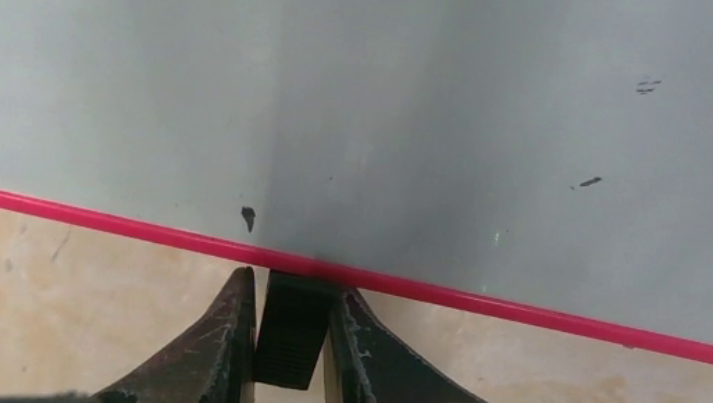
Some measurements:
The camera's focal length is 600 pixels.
### How far away from the viewer does pixel (637,213) sit? Tell me briefly.
The distance from the camera to pixel (637,213) is 15.4 cm.

### Need depth of pixel (633,314) from the camera. Tell me briefly.
Measured from the camera, pixel (633,314) is 16.1 cm away.

### Which one is more distant from the lens: pixel (617,317) or pixel (342,317)? Tell me briefly.
Seen from the camera, of pixel (617,317) and pixel (342,317) the further one is pixel (617,317).

### Pixel (205,167) — depth? Tell me briefly.
From where the picture was taken, pixel (205,167) is about 15.0 cm away.

### Estimate depth: pixel (34,331). Tell me briefly.
Pixel (34,331) sits 16.4 cm from the camera.

